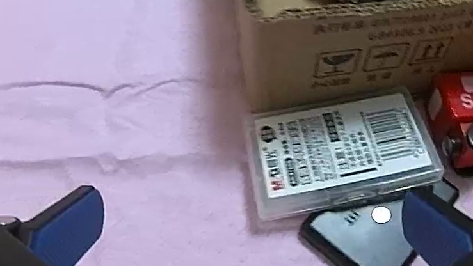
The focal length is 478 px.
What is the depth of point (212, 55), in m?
0.266
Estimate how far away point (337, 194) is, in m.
0.201
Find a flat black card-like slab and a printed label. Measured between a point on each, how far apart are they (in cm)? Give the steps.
Flat black card-like slab: at (361, 244), depth ≈ 19.7 cm
Printed label: at (342, 155), depth ≈ 21.2 cm
Offset in the image plane ≈ 3.9 cm
Depth offset = 21.2 - 19.7 = 1.5 cm
Straight-line distance = √(offset in the image plane² + depth offset²) = √(3.9² + 1.5²) = 4.2 cm
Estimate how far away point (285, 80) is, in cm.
21.5
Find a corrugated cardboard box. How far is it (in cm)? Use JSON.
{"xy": [450, 40], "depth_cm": 21.0}
